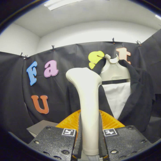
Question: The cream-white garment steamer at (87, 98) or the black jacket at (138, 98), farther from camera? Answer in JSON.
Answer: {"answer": "black jacket"}

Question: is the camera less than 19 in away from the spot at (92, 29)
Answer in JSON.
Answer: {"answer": false}

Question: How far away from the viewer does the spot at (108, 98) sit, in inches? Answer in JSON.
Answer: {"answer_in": 9.4}

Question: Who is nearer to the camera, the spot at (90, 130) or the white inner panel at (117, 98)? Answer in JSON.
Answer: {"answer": "spot at (90, 130)"}

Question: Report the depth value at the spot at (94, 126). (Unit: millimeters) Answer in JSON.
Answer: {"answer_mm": 86}

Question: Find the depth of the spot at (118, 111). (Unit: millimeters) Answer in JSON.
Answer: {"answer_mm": 216}

